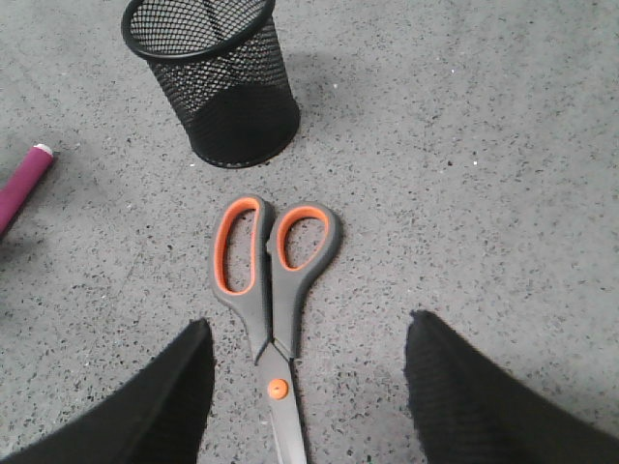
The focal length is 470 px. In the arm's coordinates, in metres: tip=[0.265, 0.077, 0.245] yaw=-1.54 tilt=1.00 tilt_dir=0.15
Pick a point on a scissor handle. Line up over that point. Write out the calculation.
Scissor handle: at (250, 302)
Going straight down, the gripper lands at: (371, 449)
Offset right in the image ~ -0.057 m
Offset up in the image ~ 0.074 m
Image right, in the arm's axes = (cos(yaw), sin(yaw)) = (cos(-1.54), sin(-1.54)) = (0.031, -1.000)
Image up, in the arm's axes = (-sin(yaw), cos(yaw)) = (1.000, 0.031)
Move = offset right * image right + offset up * image up = -0.057 * (0.031, -1.000) + 0.074 * (1.000, 0.031) = (0.072, 0.059) m
New position = tip + move = (0.265, 0.077) + (0.072, 0.059) = (0.337, 0.136) m
Length of the move = sqrt(0.072**2 + 0.059**2) = 0.093 m
Already lined up (within 0.02 m)? 0.093 >= 0.02, so no
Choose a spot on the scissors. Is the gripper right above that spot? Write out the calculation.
Scissors: at (269, 304)
Going straight down, the gripper lands at: (371, 449)
Offset right in the image ~ -0.047 m
Offset up in the image ~ 0.072 m
Image right, in the arm's axes = (cos(yaw), sin(yaw)) = (cos(-1.54), sin(-1.54)) = (0.031, -1.000)
Image up, in the arm's axes = (-sin(yaw), cos(yaw)) = (1.000, 0.031)
Move = offset right * image right + offset up * image up = -0.047 * (0.031, -1.000) + 0.072 * (1.000, 0.031) = (0.071, 0.049) m
New position = tip + move = (0.265, 0.077) + (0.071, 0.049) = (0.336, 0.126) m
Length of the move = sqrt(0.071**2 + 0.049**2) = 0.086 m
Lined up (within 0.02 m)? 0.086 >= 0.02, so no
